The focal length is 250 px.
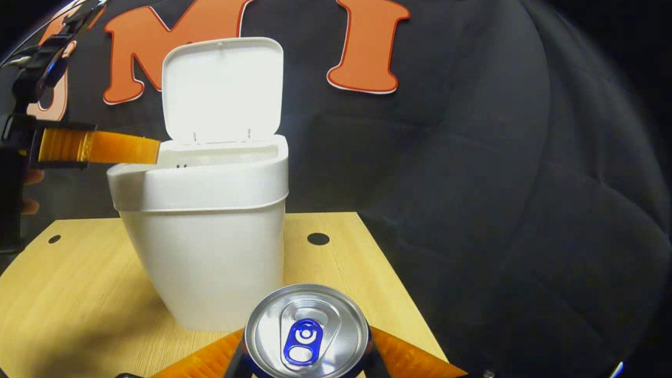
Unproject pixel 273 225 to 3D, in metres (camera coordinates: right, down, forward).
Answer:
(-0.059, 0.039, 0.229)

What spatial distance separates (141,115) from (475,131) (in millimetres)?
784

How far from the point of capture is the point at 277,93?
13.81 inches

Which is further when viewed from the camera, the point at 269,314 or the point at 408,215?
the point at 408,215

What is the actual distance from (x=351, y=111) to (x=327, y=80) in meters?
0.096

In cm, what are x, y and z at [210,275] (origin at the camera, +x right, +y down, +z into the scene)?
(-13.5, 10.4, 22.9)

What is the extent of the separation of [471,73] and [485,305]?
692 millimetres

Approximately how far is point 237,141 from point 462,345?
889 mm

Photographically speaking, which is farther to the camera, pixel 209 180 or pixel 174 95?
pixel 174 95

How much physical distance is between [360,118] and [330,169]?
6.47 inches

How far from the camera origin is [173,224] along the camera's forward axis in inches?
7.33

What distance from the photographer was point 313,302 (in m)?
0.112

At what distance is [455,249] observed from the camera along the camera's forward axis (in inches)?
24.88

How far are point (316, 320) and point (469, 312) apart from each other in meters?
0.708

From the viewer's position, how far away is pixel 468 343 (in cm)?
55.6

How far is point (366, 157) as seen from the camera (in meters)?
0.625

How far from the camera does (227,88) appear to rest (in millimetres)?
328

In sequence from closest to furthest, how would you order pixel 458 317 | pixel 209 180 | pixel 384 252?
pixel 209 180, pixel 458 317, pixel 384 252

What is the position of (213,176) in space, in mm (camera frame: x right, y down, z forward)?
(-94, -14, 177)

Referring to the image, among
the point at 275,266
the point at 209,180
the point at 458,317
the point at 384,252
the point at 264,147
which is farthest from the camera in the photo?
the point at 384,252

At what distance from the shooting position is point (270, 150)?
363 mm

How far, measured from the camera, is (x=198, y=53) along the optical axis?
282 millimetres
